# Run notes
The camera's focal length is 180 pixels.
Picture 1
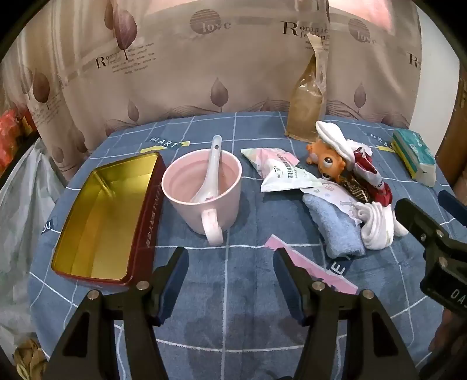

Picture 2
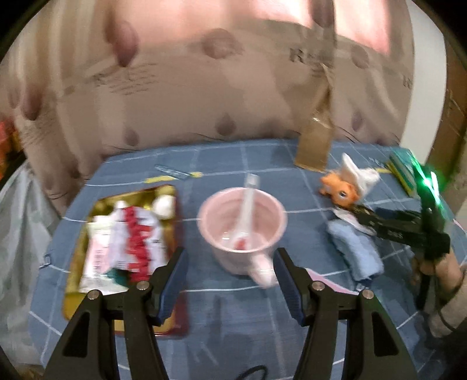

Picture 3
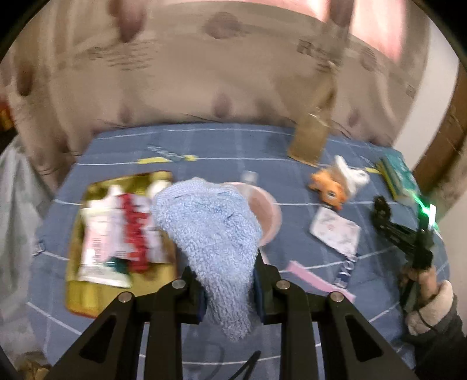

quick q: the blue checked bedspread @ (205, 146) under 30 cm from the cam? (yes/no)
No
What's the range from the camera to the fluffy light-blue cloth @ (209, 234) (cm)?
9.7 cm
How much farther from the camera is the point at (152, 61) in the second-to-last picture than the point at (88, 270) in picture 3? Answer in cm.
12.8 cm
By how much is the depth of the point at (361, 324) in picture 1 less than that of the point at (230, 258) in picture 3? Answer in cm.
4.8 cm
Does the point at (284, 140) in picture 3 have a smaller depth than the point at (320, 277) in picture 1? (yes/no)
No
